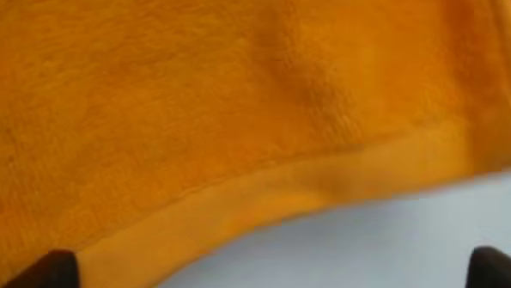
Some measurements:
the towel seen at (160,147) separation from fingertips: 0.043 m.
